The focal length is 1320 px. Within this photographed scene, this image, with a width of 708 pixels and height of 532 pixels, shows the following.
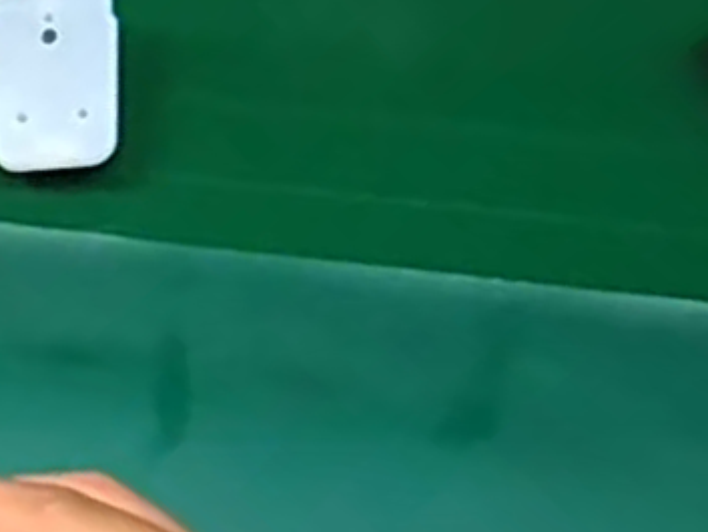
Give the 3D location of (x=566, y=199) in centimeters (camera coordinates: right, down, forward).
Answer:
(7.4, -2.3, 46.7)

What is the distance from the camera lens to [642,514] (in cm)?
38.9

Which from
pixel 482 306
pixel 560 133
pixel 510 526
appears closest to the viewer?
pixel 510 526

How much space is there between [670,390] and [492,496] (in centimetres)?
6.4

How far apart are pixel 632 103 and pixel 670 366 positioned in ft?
0.375

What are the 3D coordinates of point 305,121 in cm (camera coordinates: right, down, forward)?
(-1.8, -5.3, 48.0)

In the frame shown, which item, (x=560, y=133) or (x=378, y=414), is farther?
(x=560, y=133)

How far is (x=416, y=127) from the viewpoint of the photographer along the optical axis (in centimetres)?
48.0

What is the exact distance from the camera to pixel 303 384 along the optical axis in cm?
41.1

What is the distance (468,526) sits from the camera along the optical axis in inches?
15.22

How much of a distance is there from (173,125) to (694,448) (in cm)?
20.9

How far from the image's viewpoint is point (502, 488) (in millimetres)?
391

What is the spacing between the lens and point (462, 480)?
0.392 metres

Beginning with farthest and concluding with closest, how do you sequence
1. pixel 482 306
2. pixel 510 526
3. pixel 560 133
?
pixel 560 133 > pixel 482 306 > pixel 510 526

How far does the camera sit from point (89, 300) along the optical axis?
0.429 meters

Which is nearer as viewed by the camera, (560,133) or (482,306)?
(482,306)

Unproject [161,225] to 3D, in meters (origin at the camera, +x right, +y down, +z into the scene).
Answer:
(-0.065, -0.014, 0.446)

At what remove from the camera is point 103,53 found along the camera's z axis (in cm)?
44.6

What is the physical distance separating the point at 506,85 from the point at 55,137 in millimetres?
164

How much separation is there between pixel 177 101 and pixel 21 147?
6.5 cm

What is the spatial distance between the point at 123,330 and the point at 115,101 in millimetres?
80

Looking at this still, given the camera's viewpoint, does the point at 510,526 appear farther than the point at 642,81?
No

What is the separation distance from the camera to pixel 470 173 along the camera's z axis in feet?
1.543
